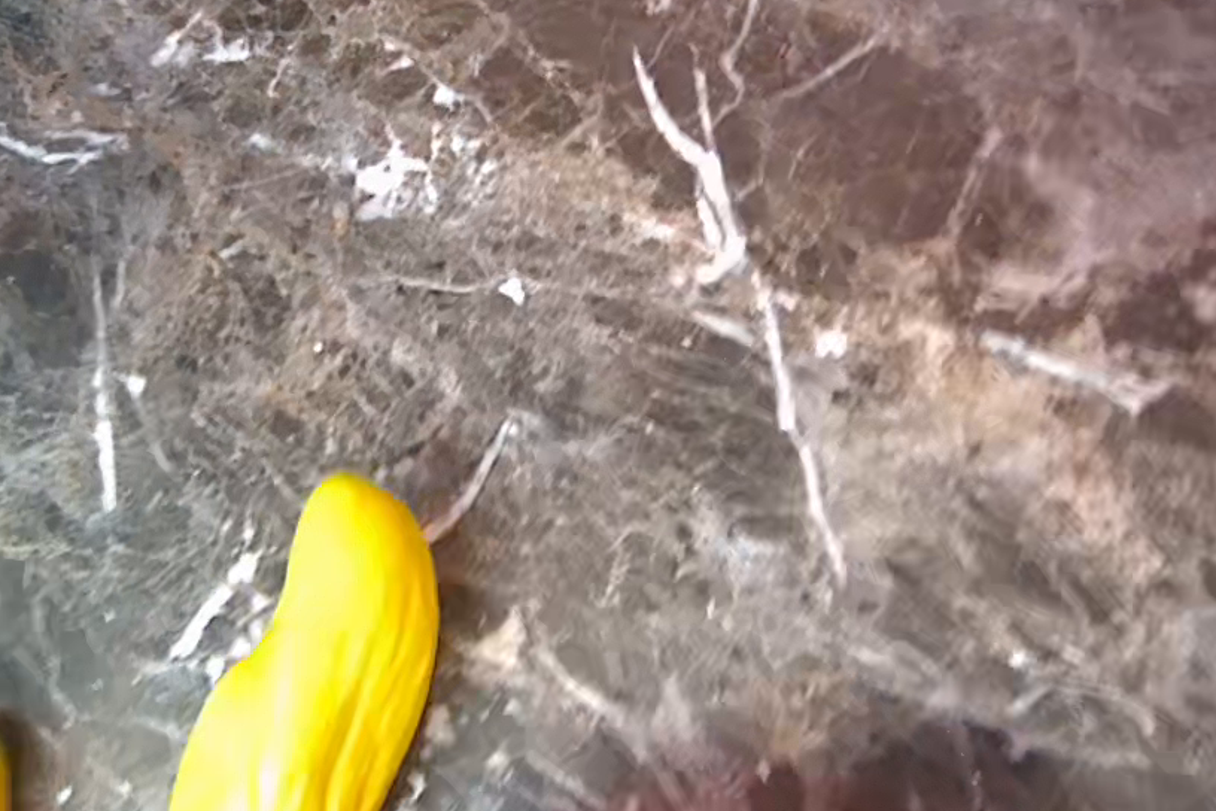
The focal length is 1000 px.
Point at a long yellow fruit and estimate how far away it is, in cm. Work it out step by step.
Pixel: (307, 722)
Endpoints: (210, 693), (391, 784)
Apparent span = √((391 − 210)² + (784 − 693)²) = 203 px
True span ≈ 5.5 cm
Distance = focal length × true span ÷ apparent span = 1000 × 5.5 ÷ 203 = 27.1 cm
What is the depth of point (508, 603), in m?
0.299
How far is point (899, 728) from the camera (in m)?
0.261
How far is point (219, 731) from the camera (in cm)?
27.1
